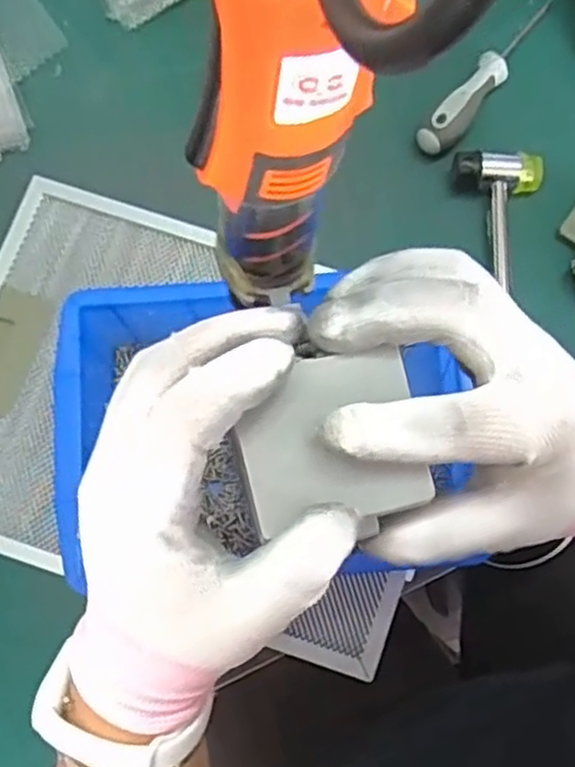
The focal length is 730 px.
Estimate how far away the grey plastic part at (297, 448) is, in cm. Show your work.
Endpoints: (313, 357), (360, 538)
Real size ≈ 6.2 cm
Size in the image = √((360 − 313)² + (538 − 357)²) = 187 px
Distance = focal length × real size ÷ size in the image = 730 × 6.2 ÷ 187 = 24.2 cm
